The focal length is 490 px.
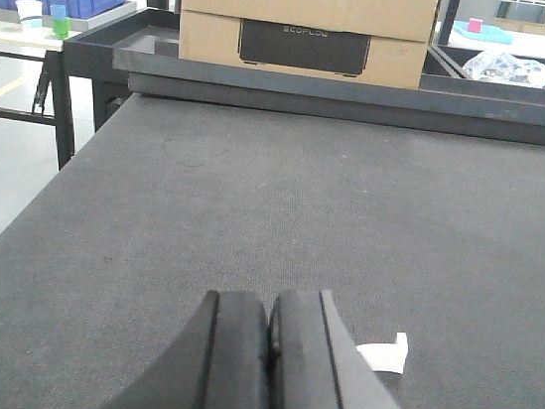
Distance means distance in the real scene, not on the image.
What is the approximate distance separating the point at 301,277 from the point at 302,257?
1.42 inches

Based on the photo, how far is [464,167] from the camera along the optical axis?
0.839 metres

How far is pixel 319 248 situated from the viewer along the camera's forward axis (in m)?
0.585

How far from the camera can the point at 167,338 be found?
1.440ft

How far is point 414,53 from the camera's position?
924 millimetres

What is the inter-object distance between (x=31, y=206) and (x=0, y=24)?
111.6cm

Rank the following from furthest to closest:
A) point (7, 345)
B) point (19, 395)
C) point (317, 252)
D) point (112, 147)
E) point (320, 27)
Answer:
point (320, 27), point (112, 147), point (317, 252), point (7, 345), point (19, 395)

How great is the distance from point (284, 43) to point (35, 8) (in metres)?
0.870

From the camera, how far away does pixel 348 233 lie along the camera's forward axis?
0.621 meters

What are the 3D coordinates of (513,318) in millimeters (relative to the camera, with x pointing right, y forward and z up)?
(247, 522, -116)

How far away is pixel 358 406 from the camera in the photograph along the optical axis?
0.075 metres

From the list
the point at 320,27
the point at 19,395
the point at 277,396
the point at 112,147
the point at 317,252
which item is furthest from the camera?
the point at 320,27

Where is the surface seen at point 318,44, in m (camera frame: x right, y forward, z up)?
(0.086, 0.920, 0.302)

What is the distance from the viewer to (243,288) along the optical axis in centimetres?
50.7

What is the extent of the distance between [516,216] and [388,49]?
1.289ft

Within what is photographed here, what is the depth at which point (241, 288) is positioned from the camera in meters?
0.507

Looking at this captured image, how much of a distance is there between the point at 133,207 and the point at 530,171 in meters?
0.663

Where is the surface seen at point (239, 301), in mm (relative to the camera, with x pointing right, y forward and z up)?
(-7, 102, -20)

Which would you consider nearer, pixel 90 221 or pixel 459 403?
pixel 459 403

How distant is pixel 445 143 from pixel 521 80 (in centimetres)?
91.3

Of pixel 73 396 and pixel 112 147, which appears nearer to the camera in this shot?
pixel 73 396

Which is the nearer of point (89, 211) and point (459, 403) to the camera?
point (459, 403)

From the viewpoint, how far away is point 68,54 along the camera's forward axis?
1322 mm
